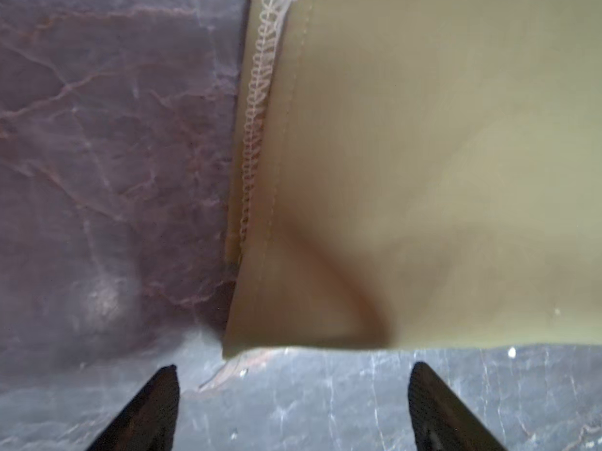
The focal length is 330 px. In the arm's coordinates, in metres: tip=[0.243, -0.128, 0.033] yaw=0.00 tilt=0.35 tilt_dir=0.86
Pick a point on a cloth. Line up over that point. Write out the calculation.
Cloth: pixel (508, 185)
Going straight down, the gripper lands at: (275, 336)
Gap right in the image ~ 0.084 m
Gap up in the image ~ 0.049 m
Image right, in the arm's axes = (cos(yaw), sin(yaw)) = (cos(0.00), sin(0.00)) = (1.000, 0.000)
Image up, in the arm's axes = (-sin(yaw), cos(yaw)) = (0.000, 1.000)
Move = gap right * image right + gap up * image up = 0.084 * (1.000, 0.000) + 0.049 * (0.000, 1.000) = (0.084, 0.049) m
Goal = tip + move = (0.243, -0.128) + (0.084, 0.049) = (0.327, -0.079) m
Length of the move = sqrt(0.084**2 + 0.049**2) = 0.097 m
Already lined up (within 0.02 m)? 0.097 >= 0.02, so no
